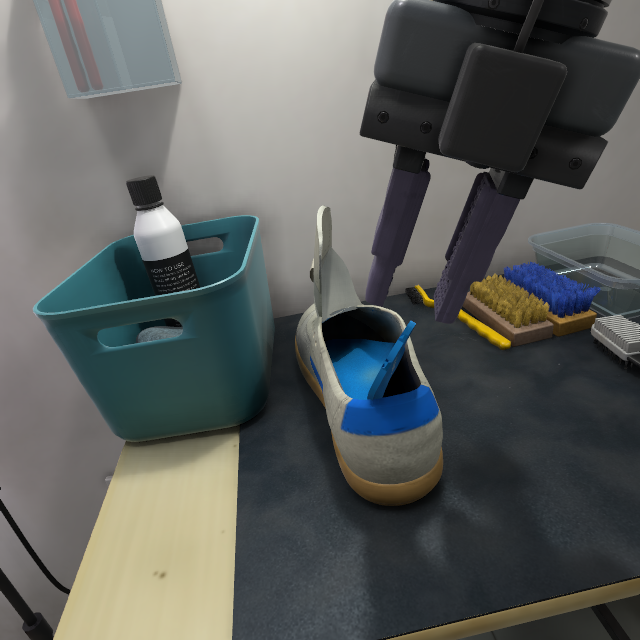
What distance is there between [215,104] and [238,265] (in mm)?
175

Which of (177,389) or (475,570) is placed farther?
(177,389)

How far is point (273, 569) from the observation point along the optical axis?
0.888ft

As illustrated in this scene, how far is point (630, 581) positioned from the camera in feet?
0.782

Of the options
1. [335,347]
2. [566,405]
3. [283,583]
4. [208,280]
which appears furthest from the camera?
[208,280]

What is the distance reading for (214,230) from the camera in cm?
51.5

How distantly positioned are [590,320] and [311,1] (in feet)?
1.399

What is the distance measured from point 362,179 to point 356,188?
0.012 m

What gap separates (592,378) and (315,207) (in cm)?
34.1

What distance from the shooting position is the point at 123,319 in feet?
1.076

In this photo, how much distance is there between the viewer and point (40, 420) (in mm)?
609

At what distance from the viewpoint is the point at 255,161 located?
50.5 cm

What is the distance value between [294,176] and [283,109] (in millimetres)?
71

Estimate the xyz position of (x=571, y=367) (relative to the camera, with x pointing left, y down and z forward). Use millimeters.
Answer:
(-228, 43, 403)

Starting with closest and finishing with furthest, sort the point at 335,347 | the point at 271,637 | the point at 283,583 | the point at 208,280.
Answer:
the point at 271,637 < the point at 283,583 < the point at 335,347 < the point at 208,280

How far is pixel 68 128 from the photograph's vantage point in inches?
18.30

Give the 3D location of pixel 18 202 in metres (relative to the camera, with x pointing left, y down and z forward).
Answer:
(0.331, -0.129, 0.488)

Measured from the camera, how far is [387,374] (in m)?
0.267

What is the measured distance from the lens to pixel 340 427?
28.9 centimetres

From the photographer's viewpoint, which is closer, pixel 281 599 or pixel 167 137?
pixel 281 599

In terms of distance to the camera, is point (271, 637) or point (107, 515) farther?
point (107, 515)

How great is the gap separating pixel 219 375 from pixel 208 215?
0.787 feet

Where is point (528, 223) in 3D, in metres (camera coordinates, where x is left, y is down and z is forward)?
(-0.275, -0.127, 0.586)
